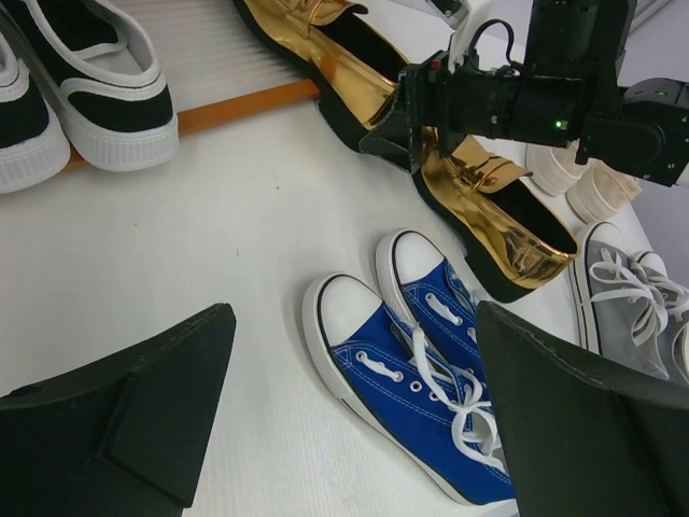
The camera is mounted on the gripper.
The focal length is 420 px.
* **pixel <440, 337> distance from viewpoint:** 39.4 centimetres.
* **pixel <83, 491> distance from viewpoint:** 7.1 centimetres.
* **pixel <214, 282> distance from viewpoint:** 35.7 centimetres.
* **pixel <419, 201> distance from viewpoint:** 51.0 centimetres.
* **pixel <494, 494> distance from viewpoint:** 35.5 centimetres.
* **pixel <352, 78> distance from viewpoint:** 42.8 centimetres.
